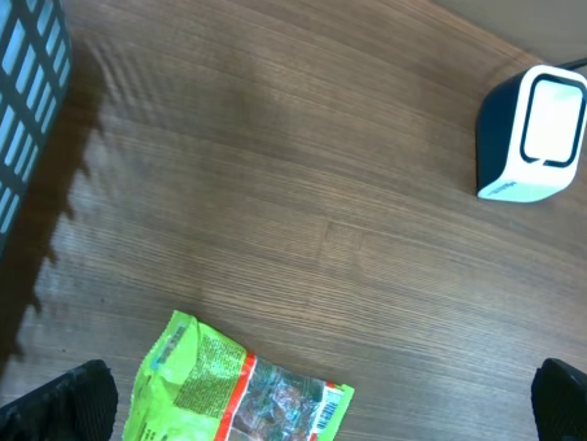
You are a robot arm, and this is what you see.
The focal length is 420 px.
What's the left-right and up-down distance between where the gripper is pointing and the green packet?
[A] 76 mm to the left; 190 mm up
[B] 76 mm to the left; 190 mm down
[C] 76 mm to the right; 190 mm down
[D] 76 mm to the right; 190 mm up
B
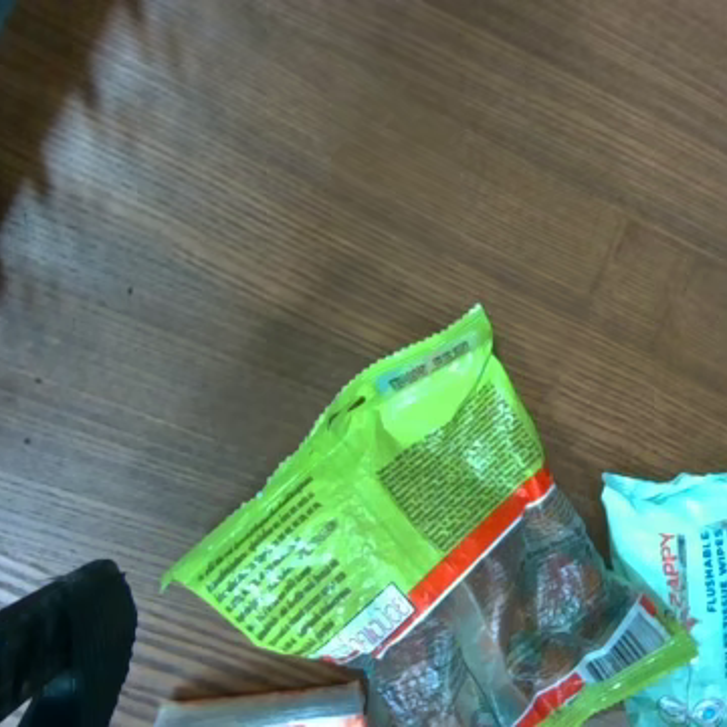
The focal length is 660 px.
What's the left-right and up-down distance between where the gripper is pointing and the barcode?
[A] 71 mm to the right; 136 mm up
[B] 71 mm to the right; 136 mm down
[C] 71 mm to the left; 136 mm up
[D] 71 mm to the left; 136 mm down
B
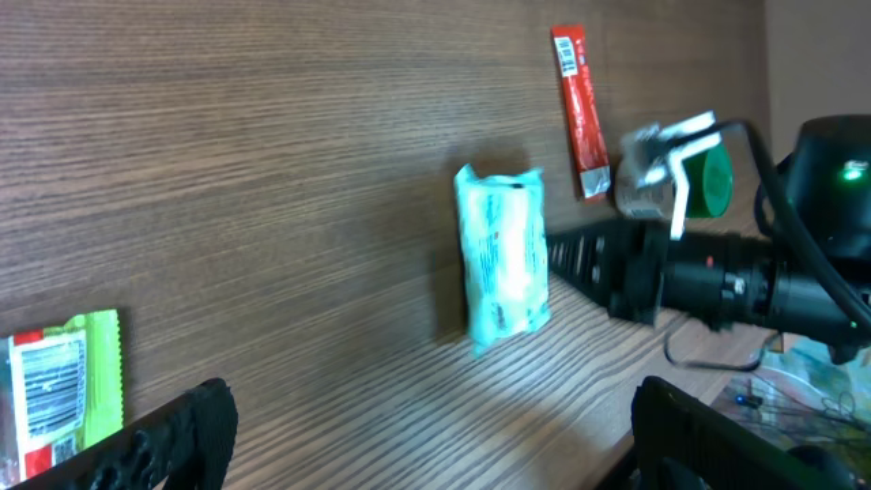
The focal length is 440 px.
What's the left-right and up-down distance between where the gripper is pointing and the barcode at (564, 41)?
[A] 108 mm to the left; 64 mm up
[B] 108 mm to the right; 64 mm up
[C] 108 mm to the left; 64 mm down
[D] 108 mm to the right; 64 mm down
B
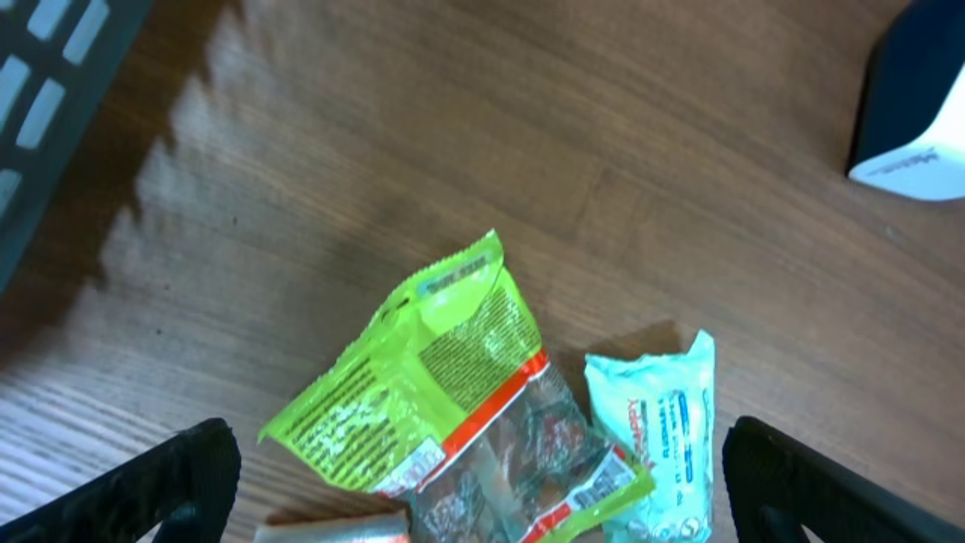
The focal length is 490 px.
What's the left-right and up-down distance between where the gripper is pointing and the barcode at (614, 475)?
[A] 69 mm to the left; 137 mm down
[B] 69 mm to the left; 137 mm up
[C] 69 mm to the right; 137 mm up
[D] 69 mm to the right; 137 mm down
D
